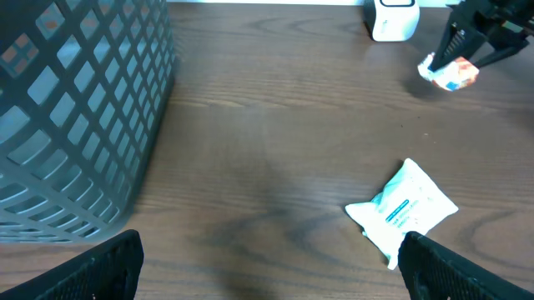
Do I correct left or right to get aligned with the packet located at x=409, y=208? right
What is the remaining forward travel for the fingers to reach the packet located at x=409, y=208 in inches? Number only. 7.6
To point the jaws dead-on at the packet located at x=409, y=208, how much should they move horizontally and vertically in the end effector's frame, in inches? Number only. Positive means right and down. (6.7, 5.4)
